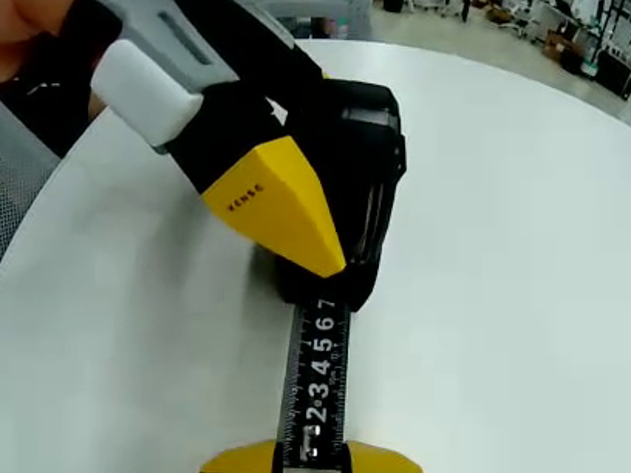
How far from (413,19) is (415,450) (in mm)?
4170

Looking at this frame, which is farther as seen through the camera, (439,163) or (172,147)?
(439,163)

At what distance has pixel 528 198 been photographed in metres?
0.210

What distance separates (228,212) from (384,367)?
0.099 metres

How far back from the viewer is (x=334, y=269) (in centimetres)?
10.4

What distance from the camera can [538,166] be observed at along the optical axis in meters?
0.237

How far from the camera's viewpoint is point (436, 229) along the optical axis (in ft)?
0.615

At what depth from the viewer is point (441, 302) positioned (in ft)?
0.520

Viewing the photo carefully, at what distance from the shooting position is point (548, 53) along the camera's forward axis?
3127 mm

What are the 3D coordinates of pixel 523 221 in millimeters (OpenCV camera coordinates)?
(144, -15, 195)

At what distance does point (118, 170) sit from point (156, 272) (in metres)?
0.120

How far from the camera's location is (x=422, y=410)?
0.126m

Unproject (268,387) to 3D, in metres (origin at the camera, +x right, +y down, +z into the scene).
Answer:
(-0.021, 0.066, 0.133)

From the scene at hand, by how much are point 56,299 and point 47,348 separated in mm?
34

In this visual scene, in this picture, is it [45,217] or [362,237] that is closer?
[362,237]

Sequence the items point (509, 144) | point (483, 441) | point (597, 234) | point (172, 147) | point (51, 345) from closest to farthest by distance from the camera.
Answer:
1. point (172, 147)
2. point (483, 441)
3. point (51, 345)
4. point (597, 234)
5. point (509, 144)

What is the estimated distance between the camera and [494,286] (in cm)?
16.4
